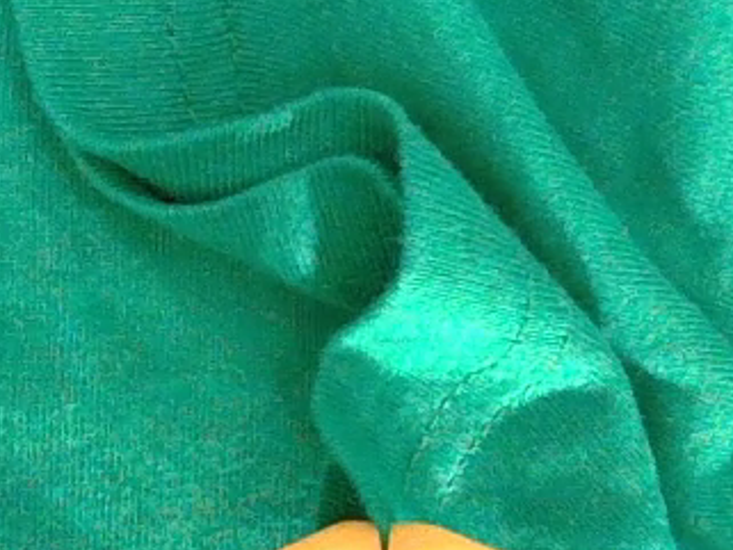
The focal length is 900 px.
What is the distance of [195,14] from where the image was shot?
9.4 centimetres

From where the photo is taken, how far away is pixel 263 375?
0.348 ft

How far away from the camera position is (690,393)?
107 millimetres

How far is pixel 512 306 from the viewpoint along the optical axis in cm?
9.3

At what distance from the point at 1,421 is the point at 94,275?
1.8 cm

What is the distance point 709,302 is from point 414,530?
0.051 m

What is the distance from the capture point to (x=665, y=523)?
108mm

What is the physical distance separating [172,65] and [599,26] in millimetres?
50

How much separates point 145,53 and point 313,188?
0.91 inches

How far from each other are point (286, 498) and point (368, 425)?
1.9 cm

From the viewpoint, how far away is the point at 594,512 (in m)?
0.103

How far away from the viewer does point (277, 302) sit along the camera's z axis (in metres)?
0.104

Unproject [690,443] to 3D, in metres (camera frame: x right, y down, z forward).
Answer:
(0.040, 0.021, 0.111)

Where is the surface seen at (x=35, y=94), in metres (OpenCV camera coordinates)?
(-0.034, -0.019, 0.092)

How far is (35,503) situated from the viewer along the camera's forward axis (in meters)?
0.099

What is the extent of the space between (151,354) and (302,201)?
0.026 m

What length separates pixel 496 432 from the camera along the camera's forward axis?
98 mm

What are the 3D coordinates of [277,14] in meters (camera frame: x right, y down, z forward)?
(-0.009, -0.028, 0.094)
